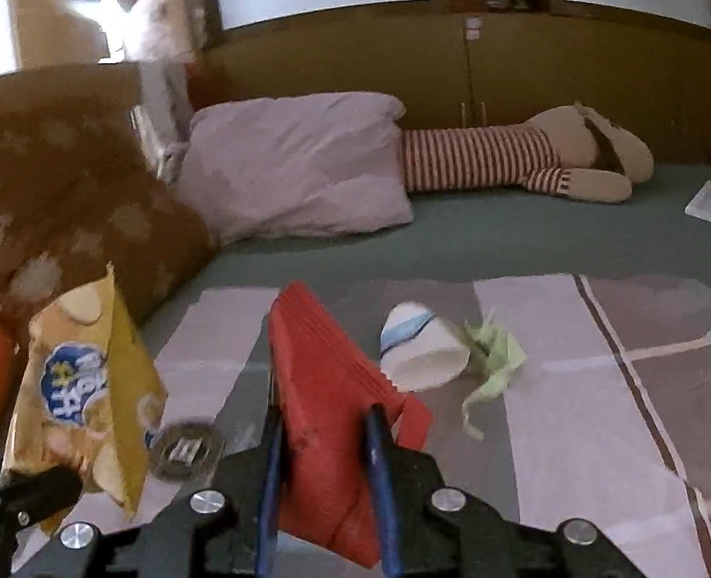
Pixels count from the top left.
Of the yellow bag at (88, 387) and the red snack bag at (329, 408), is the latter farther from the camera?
no

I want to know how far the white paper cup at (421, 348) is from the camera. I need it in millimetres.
408 millimetres

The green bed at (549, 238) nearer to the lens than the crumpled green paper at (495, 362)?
no

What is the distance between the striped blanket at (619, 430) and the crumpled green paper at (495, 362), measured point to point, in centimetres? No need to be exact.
14 centimetres

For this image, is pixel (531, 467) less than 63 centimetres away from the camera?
yes

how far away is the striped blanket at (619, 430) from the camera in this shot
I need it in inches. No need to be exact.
13 inches

